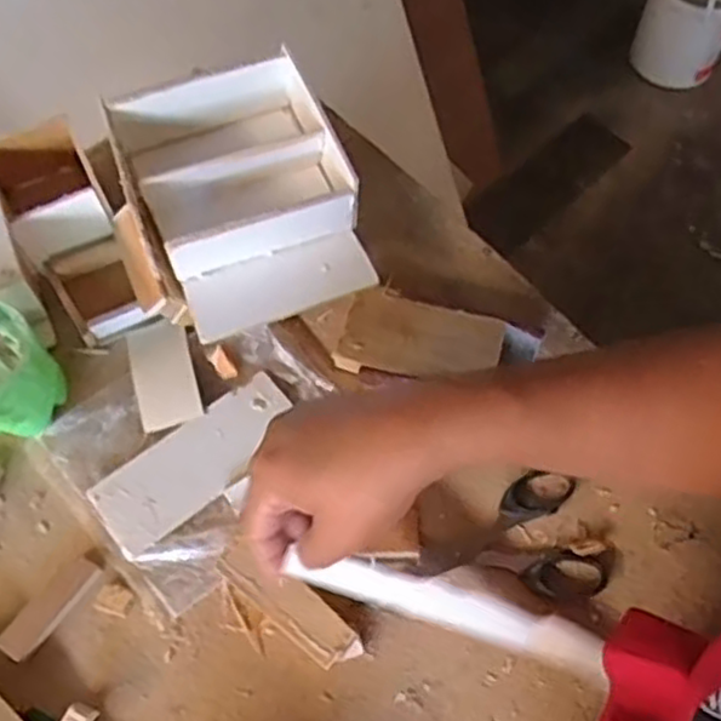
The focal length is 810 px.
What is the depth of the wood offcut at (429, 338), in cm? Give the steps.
Edges: (344, 322), (499, 363)
Actual size ≈ 10.6 cm
Apparent size = √((499 − 344)² + (363 − 322)²) = 160 px
Depth = focal length × actual size ÷ apparent size = 810 × 10.6 ÷ 160 = 53.7 cm
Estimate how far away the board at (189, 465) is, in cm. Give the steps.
Edges: (105, 530), (285, 394)
Actual size ≈ 13.7 cm
Apparent size = √((285 − 105)² + (530 − 394)²) = 226 px
Depth = focal length × actual size ÷ apparent size = 810 × 13.7 ÷ 226 = 49.1 cm
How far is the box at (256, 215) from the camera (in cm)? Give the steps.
Edges: (204, 75), (287, 319)
Actual size ≈ 16.7 cm
Apparent size = √((287 − 204)² + (319 − 75)²) = 258 px
Depth = focal length × actual size ÷ apparent size = 810 × 16.7 ÷ 258 = 52.4 cm
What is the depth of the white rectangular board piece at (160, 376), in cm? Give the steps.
Edges: (151, 324), (174, 428)
Actual size ≈ 6.9 cm
Apparent size = √((174 − 151)² + (428 − 324)²) = 107 px
Depth = focal length × actual size ÷ apparent size = 810 × 6.9 ÷ 107 = 52.2 cm
